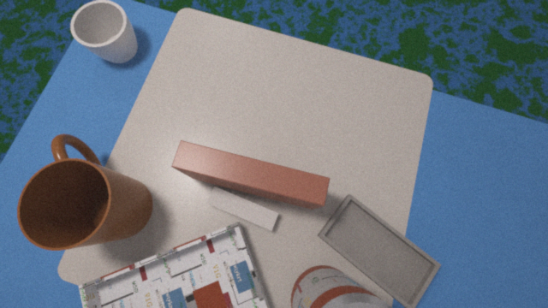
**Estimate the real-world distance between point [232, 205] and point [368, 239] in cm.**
14.8

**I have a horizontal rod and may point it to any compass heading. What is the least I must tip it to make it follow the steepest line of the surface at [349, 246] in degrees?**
0

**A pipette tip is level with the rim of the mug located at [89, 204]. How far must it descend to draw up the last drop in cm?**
8.4

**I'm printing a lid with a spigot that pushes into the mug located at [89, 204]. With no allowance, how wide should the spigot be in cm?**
6.7

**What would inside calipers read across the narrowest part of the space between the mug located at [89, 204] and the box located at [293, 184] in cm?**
4.5

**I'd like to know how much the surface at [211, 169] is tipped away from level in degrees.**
0

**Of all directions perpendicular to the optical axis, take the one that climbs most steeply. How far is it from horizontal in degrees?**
14

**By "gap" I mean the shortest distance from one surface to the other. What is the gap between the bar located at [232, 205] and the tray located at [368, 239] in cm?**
4.7

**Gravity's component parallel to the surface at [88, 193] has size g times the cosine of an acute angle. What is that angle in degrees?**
2

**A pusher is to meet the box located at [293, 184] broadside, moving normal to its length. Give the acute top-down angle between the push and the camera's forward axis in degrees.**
14

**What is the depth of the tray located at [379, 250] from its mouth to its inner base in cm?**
0.8

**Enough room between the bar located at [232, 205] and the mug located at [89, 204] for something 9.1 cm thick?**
No.

